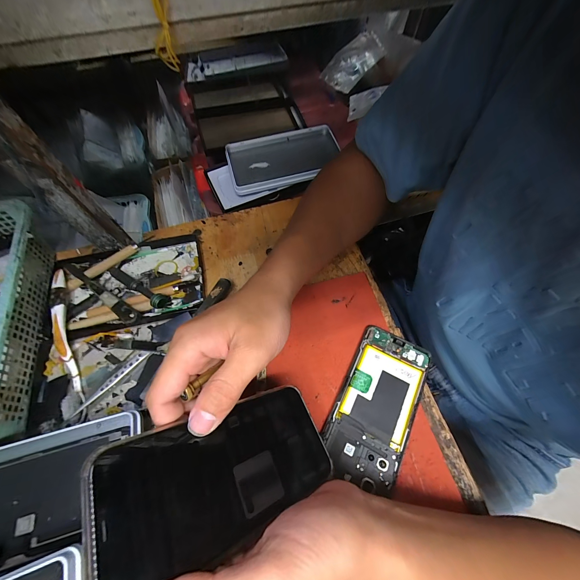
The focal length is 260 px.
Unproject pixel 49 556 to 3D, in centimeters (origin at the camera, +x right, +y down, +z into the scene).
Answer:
(-15.8, 17.5, 17.0)

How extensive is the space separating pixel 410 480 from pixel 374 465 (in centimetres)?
3.5

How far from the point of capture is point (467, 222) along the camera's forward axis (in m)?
0.235

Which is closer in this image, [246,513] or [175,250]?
[246,513]

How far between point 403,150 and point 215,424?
30.4cm

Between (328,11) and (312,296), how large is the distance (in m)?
0.260

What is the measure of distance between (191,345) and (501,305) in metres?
0.307

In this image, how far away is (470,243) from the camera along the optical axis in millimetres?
242

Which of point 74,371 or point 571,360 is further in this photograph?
point 74,371

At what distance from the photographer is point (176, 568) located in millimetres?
128

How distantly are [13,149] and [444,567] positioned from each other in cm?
41.6

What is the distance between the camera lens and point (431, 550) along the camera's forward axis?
0.501 ft

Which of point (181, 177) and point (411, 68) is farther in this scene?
point (181, 177)

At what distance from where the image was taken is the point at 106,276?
32.7 cm

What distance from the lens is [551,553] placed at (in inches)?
7.04

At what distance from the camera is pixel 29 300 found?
0.278m

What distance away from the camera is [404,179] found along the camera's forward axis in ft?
0.951

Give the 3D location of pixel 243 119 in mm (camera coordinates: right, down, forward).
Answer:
(-83, -306, 465)

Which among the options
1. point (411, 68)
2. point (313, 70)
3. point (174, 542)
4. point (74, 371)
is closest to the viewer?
point (174, 542)

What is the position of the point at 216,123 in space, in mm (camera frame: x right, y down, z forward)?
(-131, -299, 465)

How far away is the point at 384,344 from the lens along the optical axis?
28.5 centimetres

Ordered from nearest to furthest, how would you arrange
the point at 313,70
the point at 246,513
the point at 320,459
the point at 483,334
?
1. the point at 246,513
2. the point at 320,459
3. the point at 483,334
4. the point at 313,70

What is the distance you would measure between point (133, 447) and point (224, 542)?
74mm
